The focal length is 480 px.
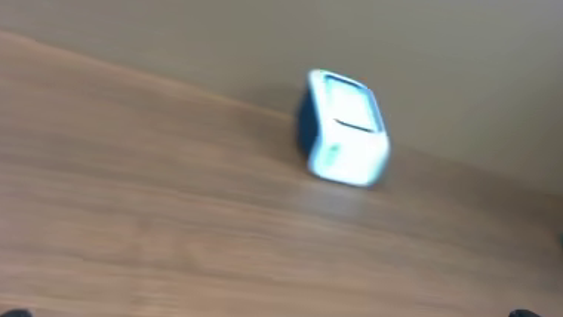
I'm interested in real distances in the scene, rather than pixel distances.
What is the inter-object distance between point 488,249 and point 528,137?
31.8 centimetres

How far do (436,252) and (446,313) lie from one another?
99 millimetres

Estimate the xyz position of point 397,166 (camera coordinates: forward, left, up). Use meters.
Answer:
(0.687, -0.165, -0.012)

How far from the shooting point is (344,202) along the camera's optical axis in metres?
0.534

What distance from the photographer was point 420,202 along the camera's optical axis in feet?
2.025

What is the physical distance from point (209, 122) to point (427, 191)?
1.013 feet

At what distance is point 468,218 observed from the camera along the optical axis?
642 mm

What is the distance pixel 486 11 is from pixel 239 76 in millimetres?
352

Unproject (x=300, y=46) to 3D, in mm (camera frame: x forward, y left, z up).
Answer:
(632, -24, 146)

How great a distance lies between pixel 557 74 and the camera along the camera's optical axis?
2.472 feet

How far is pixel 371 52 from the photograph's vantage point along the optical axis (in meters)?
0.660

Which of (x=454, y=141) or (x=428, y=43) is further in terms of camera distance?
(x=454, y=141)

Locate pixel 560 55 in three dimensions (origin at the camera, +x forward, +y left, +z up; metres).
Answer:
(0.735, -0.425, 0.157)

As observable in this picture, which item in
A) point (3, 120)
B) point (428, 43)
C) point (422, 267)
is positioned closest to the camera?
point (3, 120)

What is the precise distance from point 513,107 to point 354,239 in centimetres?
44.5

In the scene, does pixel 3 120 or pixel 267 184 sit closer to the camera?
pixel 3 120

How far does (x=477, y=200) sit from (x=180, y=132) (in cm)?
45.0

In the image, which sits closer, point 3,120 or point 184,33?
point 3,120

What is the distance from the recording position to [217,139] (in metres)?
0.534

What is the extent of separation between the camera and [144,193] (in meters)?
0.404

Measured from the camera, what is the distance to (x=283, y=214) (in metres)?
0.464

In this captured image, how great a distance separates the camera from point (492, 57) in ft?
2.326

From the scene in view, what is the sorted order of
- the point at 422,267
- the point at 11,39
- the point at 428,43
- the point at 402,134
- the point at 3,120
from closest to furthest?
1. the point at 3,120
2. the point at 422,267
3. the point at 11,39
4. the point at 428,43
5. the point at 402,134
